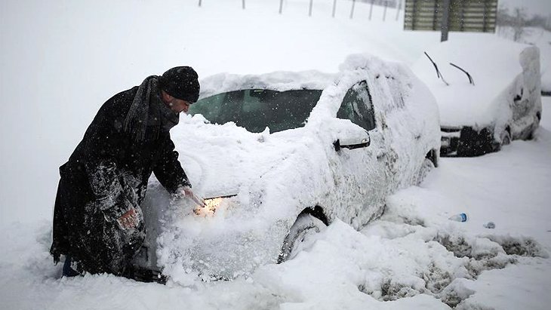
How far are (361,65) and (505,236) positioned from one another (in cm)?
228

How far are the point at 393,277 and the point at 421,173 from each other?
9.76ft

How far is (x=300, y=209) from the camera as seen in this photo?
9.68ft

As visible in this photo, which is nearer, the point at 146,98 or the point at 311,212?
the point at 146,98

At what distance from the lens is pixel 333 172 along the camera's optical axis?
11.3 feet

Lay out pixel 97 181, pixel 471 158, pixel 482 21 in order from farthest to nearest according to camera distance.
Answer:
1. pixel 482 21
2. pixel 471 158
3. pixel 97 181

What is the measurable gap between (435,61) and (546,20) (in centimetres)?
5338

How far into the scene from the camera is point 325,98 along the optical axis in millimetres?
3914

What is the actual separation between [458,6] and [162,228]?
17265mm

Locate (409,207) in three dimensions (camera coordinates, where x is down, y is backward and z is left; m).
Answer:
(0.55, -4.49, -1.42)

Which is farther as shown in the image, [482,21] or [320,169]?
[482,21]

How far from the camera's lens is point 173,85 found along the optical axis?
2.58m

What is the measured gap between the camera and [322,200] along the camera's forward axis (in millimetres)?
3230

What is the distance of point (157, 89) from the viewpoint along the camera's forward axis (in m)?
2.64

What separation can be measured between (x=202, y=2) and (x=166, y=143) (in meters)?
19.9

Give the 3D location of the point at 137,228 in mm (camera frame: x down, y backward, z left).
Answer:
(447, -2562, 833)

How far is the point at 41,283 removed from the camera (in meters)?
2.75

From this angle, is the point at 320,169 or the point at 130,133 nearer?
the point at 130,133

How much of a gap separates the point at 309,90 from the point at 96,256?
249cm

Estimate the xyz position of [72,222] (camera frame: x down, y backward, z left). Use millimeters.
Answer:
(424, -2674, 1283)

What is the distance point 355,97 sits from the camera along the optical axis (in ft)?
14.4

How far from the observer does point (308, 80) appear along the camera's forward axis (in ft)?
14.2

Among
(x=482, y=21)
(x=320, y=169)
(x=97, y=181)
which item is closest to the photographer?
(x=97, y=181)
